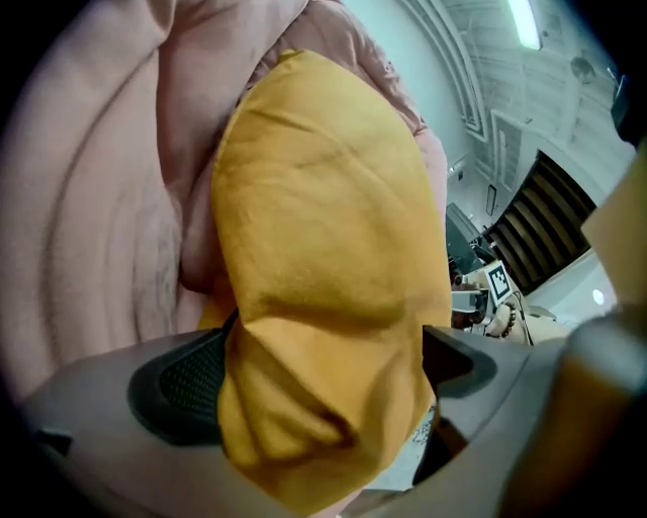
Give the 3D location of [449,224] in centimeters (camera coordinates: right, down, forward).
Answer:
(88.0, -23.4, 91.5)

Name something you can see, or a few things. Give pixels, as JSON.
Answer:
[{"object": "orange pillow", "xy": [325, 264]}]

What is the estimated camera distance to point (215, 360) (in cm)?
8.2

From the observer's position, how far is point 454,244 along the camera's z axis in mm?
866

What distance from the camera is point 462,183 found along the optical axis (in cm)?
262.8

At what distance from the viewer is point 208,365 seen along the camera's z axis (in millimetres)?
73

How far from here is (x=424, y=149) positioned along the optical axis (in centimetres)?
30.9

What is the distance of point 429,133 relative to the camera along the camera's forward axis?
31.0 cm

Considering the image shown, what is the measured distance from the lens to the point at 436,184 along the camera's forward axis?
1.044 feet

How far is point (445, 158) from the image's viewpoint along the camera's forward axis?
0.34 m

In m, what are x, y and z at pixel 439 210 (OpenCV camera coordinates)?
(0.282, -0.115, 0.325)
